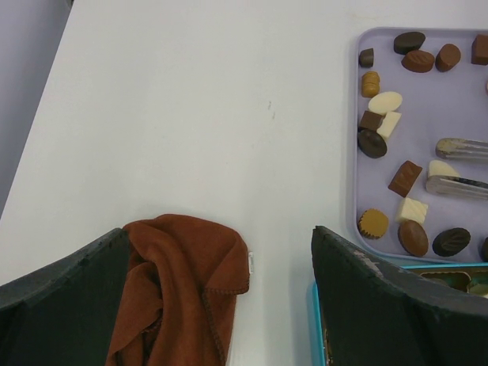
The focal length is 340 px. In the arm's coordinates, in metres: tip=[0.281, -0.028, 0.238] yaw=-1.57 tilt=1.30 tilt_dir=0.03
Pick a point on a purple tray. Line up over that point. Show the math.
Purple tray: at (448, 108)
Where the gripper would land: (247, 297)
Gap right in the picture ≈ 0.246 m
Gap up in the picture ≈ 0.208 m
Picture right, in the arm's axes = (cos(yaw), sin(yaw)) = (cos(-1.57), sin(-1.57)) = (0.001, -1.000)
Picture up, in the arm's axes = (-sin(yaw), cos(yaw)) = (1.000, 0.001)
Move = gap right × picture right + gap up × picture up = 0.246 × (0.001, -1.000) + 0.208 × (1.000, 0.001) = (0.208, -0.246) m
Goal = tip + move = (0.281, -0.028) + (0.208, -0.246) = (0.489, -0.274) m
Length of the move = √(0.208² + (-0.246)²) = 0.322 m
Lined up to begin with (within 0.02 m)? 0.322 ≥ 0.02, so no
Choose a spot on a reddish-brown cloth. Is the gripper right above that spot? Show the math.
Reddish-brown cloth: at (187, 280)
Where the gripper would land: (247, 297)
Gap right in the picture ≈ -0.058 m
Gap up in the picture ≈ 0.014 m
Picture right, in the arm's axes = (cos(yaw), sin(yaw)) = (cos(-1.57), sin(-1.57)) = (0.001, -1.000)
Picture up, in the arm's axes = (-sin(yaw), cos(yaw)) = (1.000, 0.001)
Move = gap right × picture right + gap up × picture up = -0.058 × (0.001, -1.000) + 0.014 × (1.000, 0.001) = (0.014, 0.058) m
Goal = tip + move = (0.281, -0.028) + (0.014, 0.058) = (0.295, 0.030) m
Length of the move = √(0.014² + 0.058²) = 0.060 m
Lined up (within 0.02 m)? 0.060 ≥ 0.02, so no
